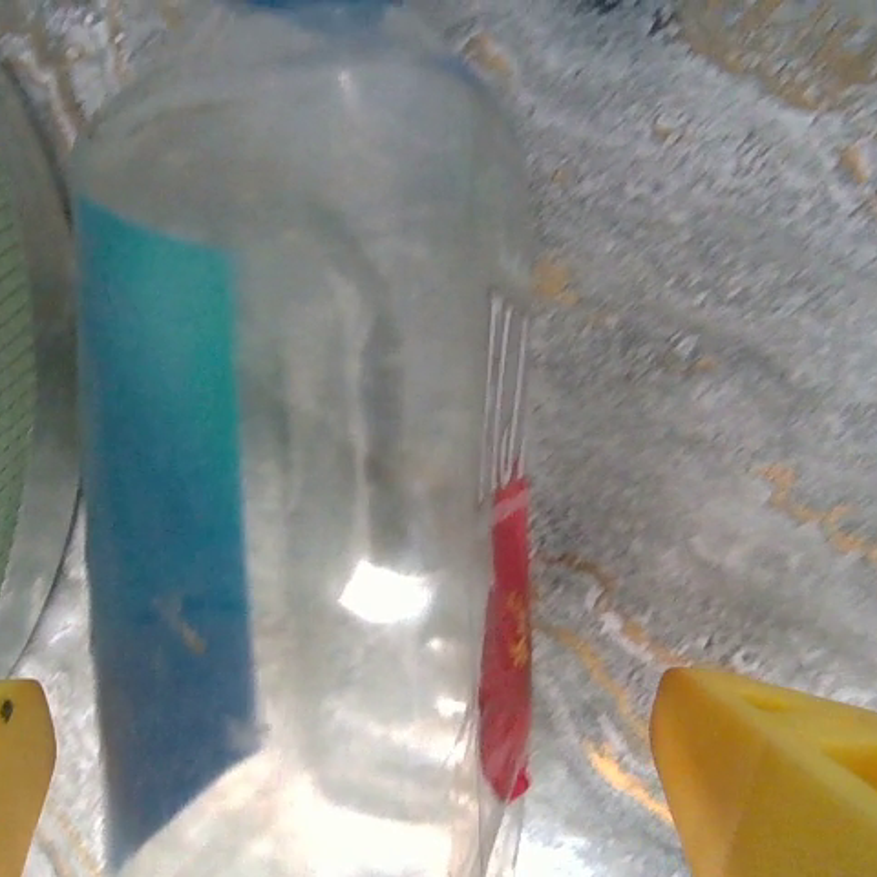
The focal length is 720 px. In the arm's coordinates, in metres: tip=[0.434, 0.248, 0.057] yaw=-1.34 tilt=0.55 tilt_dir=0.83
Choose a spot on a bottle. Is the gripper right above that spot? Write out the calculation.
Bottle: at (302, 218)
Where the gripper would land: (399, 657)
Error right in the image ~ -0.014 m
Error up in the image ~ 0.072 m
Image right, in the arm's axes = (cos(yaw), sin(yaw)) = (cos(-1.34), sin(-1.34)) = (0.229, -0.973)
Image up, in the arm's axes = (-sin(yaw), cos(yaw)) = (0.973, 0.229)
Move = error right * image right + error up * image up = -0.014 * (0.229, -0.973) + 0.072 * (0.973, 0.229) = (0.067, 0.030) m
New position = tip + move = (0.434, 0.248) + (0.067, 0.030) = (0.501, 0.278) m
Length of the move = sqrt(0.067**2 + 0.030**2) = 0.073 m
Lined up (within 0.02 m)? 0.073 >= 0.02, so no
